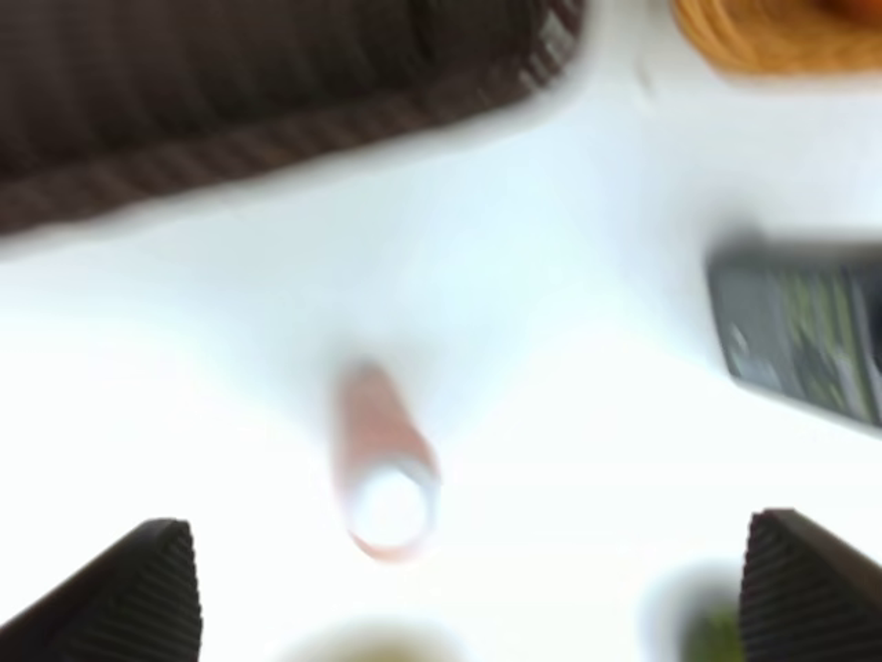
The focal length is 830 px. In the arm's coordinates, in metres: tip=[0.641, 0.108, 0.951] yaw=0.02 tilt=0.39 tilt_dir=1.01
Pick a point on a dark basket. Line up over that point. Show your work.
Dark basket: pixel (135, 99)
Spot straight below the gripper: (335, 373)
Offset right in the image ≈ -0.069 m
Offset up in the image ≈ 0.100 m
Image right, in the arm's axes = (cos(yaw), sin(yaw)) = (cos(0.02), sin(0.02)) = (1.000, 0.020)
Image up, in the arm's axes = (-sin(yaw), cos(yaw)) = (-0.020, 1.000)
Move = offset right × image right + offset up × image up = -0.069 × (1.000, 0.020) + 0.100 × (-0.020, 1.000) = (-0.071, 0.099) m
New position = tip + move = (0.641, 0.108) + (-0.071, 0.099) = (0.570, 0.207) m
Distance to move = √((-0.071)² + 0.099²) = 0.122 m
Lined up before the move (within 0.02 m)? 0.122 ≥ 0.02, so no
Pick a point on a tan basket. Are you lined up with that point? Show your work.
Tan basket: pixel (844, 44)
Spot straight below the gripper: (335, 373)
Offset right in the image ≈ 0.162 m
Offset up in the image ≈ 0.113 m
Image right, in the arm's axes = (cos(yaw), sin(yaw)) = (cos(0.02), sin(0.02)) = (1.000, 0.020)
Image up, in the arm's axes = (-sin(yaw), cos(yaw)) = (-0.020, 1.000)
Move = offset right × image right + offset up × image up = 0.162 × (1.000, 0.020) + 0.113 × (-0.020, 1.000) = (0.160, 0.116) m
New position = tip + move = (0.641, 0.108) + (0.160, 0.116) = (0.801, 0.224) m
Distance to move = √(0.160² + 0.116²) = 0.198 m
Lined up (within 0.02 m)? 0.198 ≥ 0.02, so no
